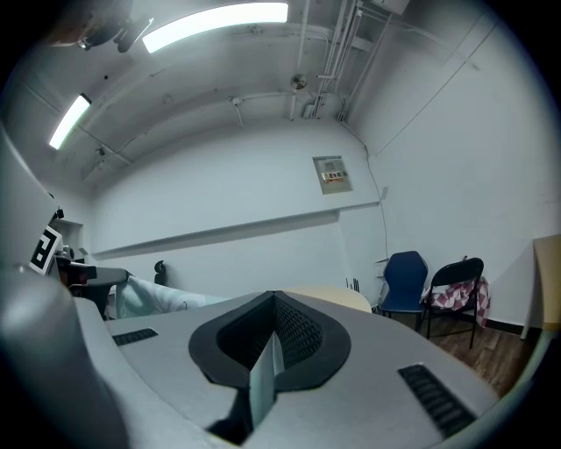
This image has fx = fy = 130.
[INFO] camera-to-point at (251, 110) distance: 155 centimetres
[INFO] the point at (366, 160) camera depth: 166 centimetres
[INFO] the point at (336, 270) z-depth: 153 centimetres
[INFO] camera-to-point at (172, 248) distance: 151 centimetres
